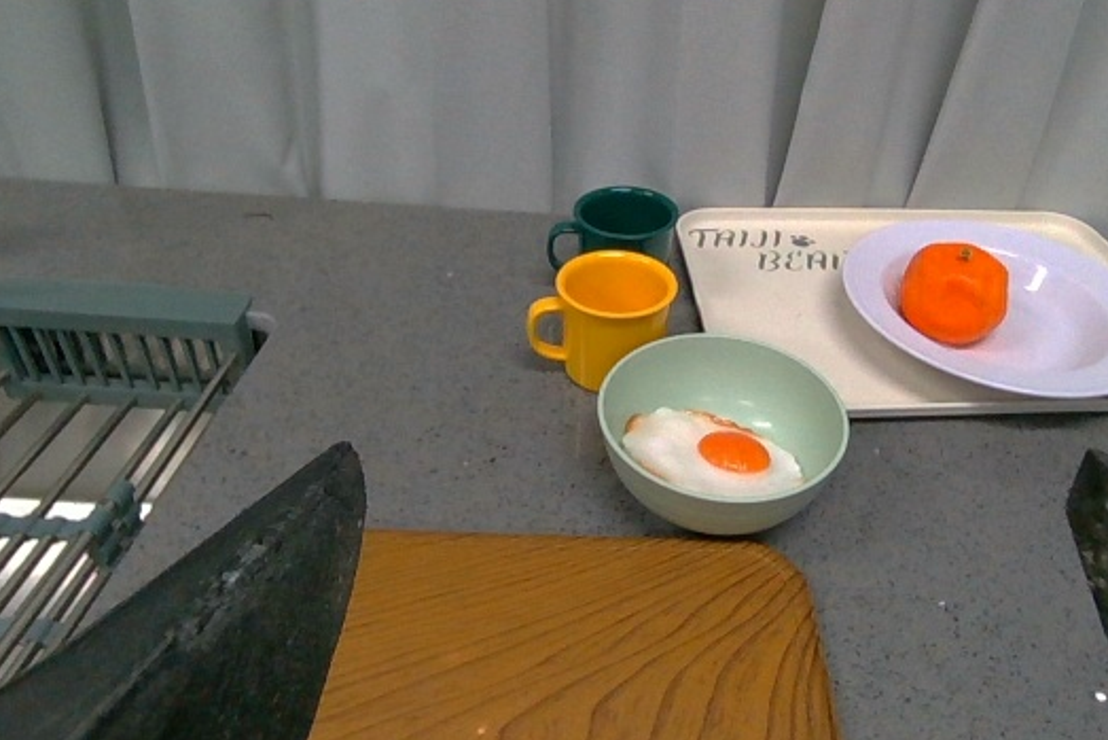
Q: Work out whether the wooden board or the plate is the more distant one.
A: the plate
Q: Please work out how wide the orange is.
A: 7.2 centimetres
